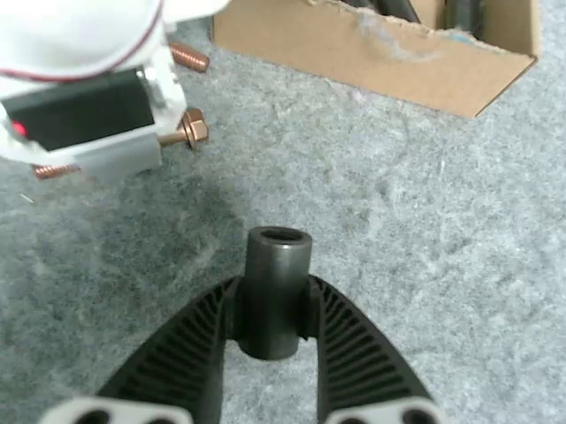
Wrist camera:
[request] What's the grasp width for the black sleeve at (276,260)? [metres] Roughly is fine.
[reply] about 0.02m
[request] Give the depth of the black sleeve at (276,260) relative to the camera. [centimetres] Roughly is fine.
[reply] about 11cm
